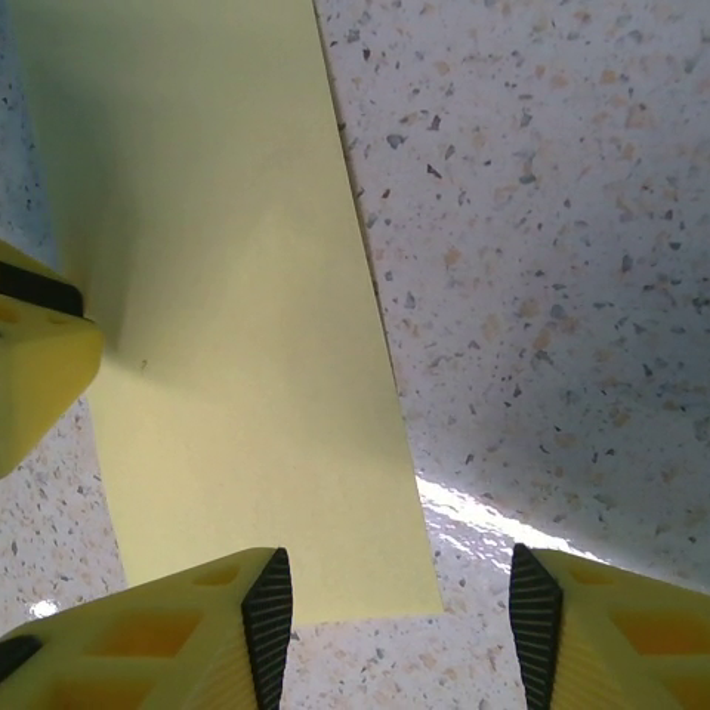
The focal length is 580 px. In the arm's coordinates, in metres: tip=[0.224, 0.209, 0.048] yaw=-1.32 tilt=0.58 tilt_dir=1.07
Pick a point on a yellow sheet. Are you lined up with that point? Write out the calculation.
Yellow sheet: at (244, 398)
Where the gripper would land: (480, 502)
Error right in the picture ≈ -0.065 m
Error up in the picture ≈ 0.020 m
Picture right, in the arm's axes = (cos(yaw), sin(yaw)) = (cos(-1.32), sin(-1.32)) = (0.248, -0.969)
Picture up, in the arm's axes = (-sin(yaw), cos(yaw)) = (0.969, 0.248)
Move = error right * picture right + error up * picture up = -0.065 * (0.248, -0.969) + 0.020 * (0.969, 0.248) = (0.003, 0.068) m
New position = tip + move = (0.224, 0.209) + (0.003, 0.068) = (0.227, 0.277) m
Length of the move = sqrt(0.003^2 + 0.068^2) = 0.068 m
Lined up (within 0.02 m)? 0.068 >= 0.02, so no
